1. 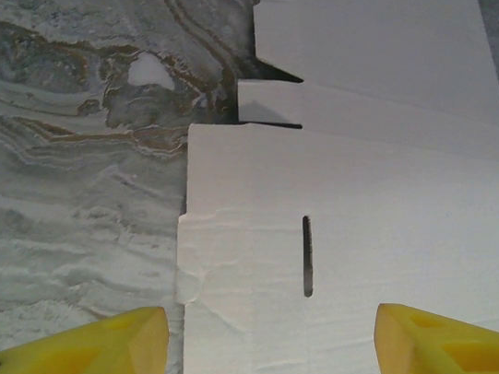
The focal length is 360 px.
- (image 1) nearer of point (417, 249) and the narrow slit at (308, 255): the narrow slit at (308, 255)
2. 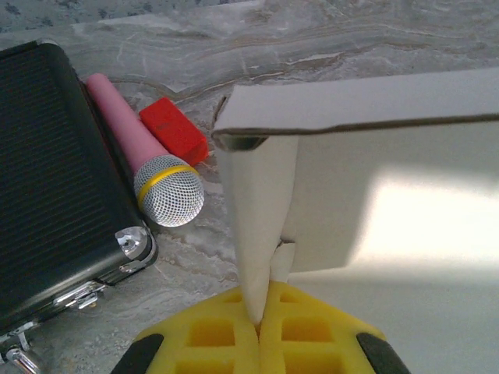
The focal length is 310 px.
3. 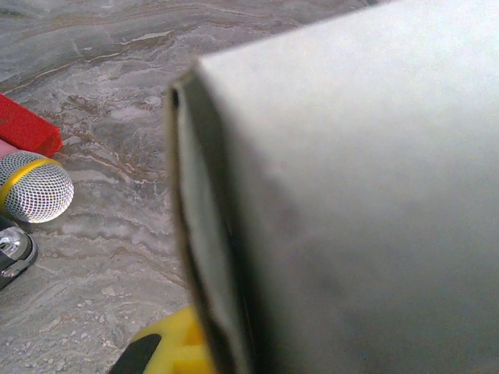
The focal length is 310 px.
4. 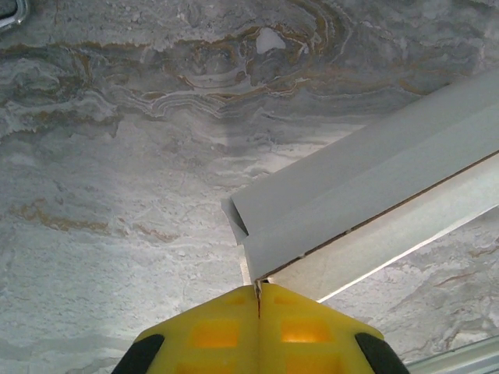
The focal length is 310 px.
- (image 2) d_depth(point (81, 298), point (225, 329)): 12.6 cm
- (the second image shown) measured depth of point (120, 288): 23.6 cm
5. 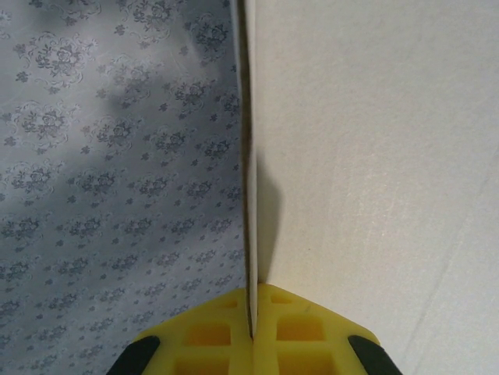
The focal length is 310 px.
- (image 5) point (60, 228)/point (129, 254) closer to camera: point (60, 228)
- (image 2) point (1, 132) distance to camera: 21.1 cm
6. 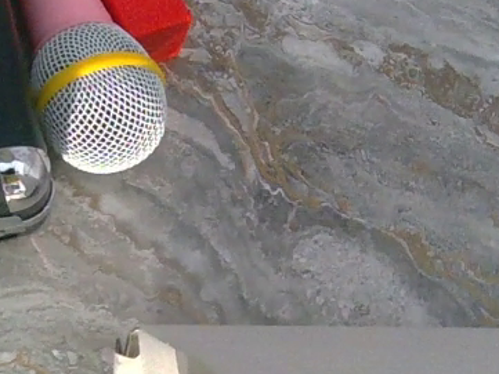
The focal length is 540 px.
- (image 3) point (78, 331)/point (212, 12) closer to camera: point (78, 331)
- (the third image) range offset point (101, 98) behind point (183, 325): 24.2 cm
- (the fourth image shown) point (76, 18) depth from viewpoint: 21.3 cm
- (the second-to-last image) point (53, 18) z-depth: 34.9 cm
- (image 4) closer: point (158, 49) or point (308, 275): point (308, 275)
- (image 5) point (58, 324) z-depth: 58.8 cm
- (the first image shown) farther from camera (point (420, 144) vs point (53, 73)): point (420, 144)
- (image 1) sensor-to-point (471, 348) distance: 6.8 cm
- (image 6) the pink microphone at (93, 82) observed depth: 18.4 cm
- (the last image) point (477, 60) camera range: 31.5 cm
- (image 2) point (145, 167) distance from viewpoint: 22.7 cm
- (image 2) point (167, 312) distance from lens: 23.1 cm
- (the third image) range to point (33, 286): 23.3 cm
